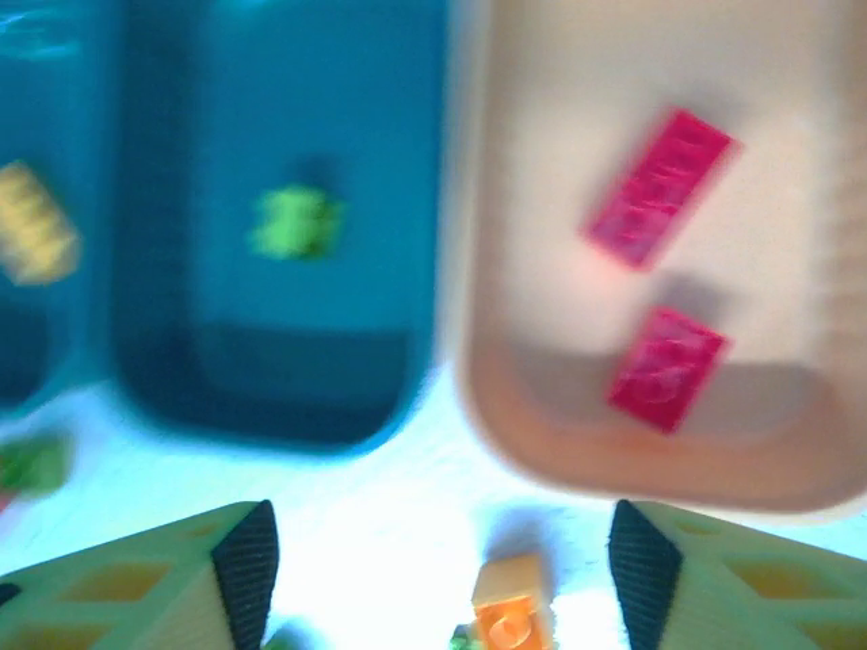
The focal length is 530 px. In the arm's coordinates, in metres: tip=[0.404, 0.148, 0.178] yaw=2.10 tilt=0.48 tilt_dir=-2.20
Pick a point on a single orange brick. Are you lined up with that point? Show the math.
Single orange brick: pixel (512, 603)
Where the gripper would land: (513, 396)
Error right in the image ≈ 0.001 m
Error up in the image ≈ -0.084 m
Image right, in the arm's axes = (cos(yaw), sin(yaw)) = (cos(2.10), sin(2.10)) = (-0.505, 0.863)
Image up, in the arm's axes = (-sin(yaw), cos(yaw)) = (-0.863, -0.505)
Move = error right × image right + error up × image up = 0.001 × (-0.505, 0.863) + (-0.084) × (-0.863, -0.505) = (0.072, 0.043) m
New position = tip + move = (0.404, 0.148) + (0.072, 0.043) = (0.476, 0.191) m
Length of the move = √(0.072² + 0.043²) = 0.084 m
Lined up (within 0.02 m)? 0.084 ≥ 0.02, so no
